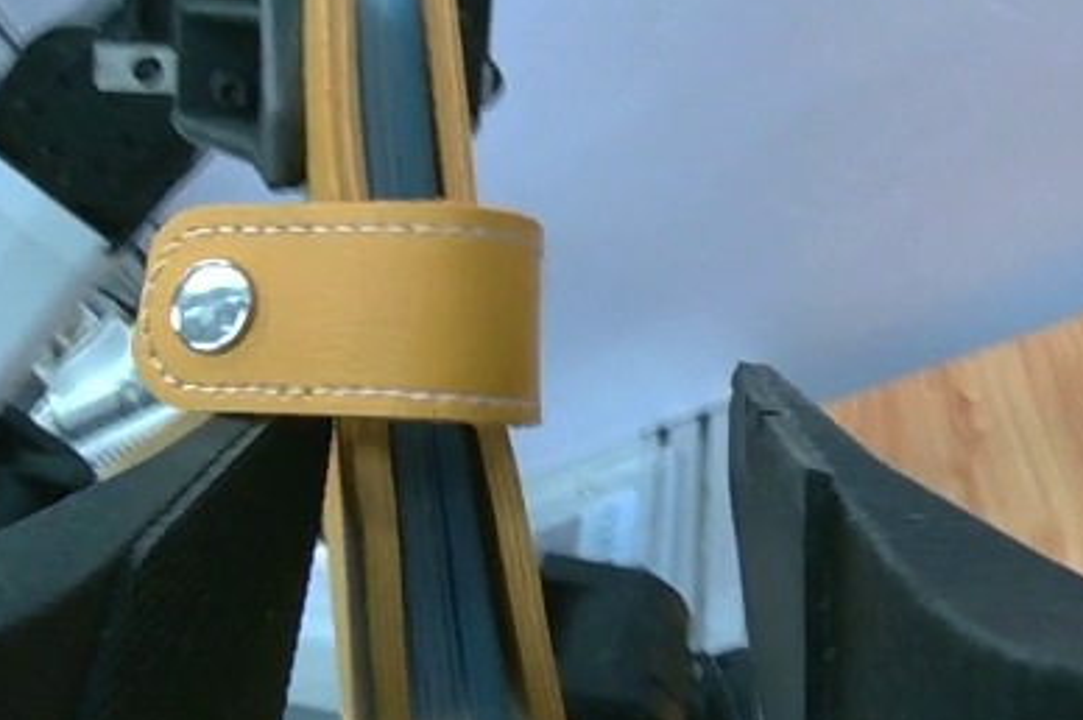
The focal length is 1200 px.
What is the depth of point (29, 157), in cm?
34.1
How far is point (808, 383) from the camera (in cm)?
76.6
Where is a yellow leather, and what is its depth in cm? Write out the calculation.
Pixel: (394, 286)
Edge pixels: (141, 305), (538, 314)
Size in pixels = √((538 - 141)² + (314 - 305)²) = 397 px
Real size ≈ 4.0 cm
Distance from the camera = focal length × real size / size in pixels = 1200 × 4.0 / 397 = 12.1 cm
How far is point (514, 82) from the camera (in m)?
0.689
